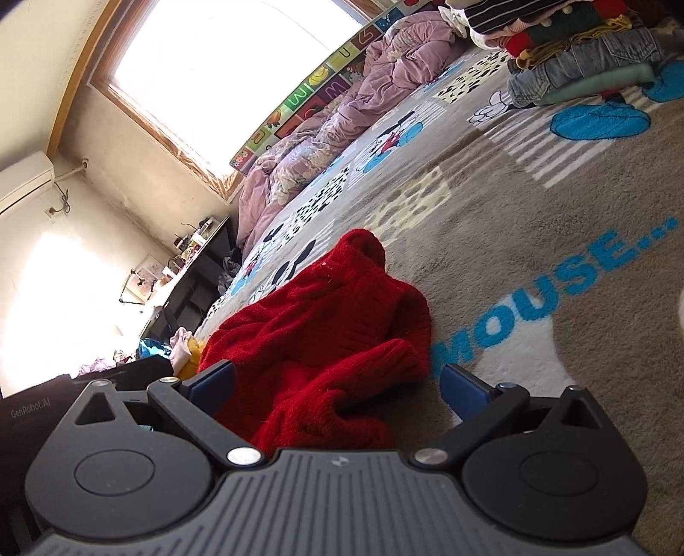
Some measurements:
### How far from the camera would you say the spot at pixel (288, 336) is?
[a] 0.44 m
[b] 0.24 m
[b]

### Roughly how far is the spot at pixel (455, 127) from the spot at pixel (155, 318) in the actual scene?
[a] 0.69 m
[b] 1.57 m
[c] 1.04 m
[b]

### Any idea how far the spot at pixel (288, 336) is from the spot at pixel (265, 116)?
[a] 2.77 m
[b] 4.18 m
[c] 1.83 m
[c]

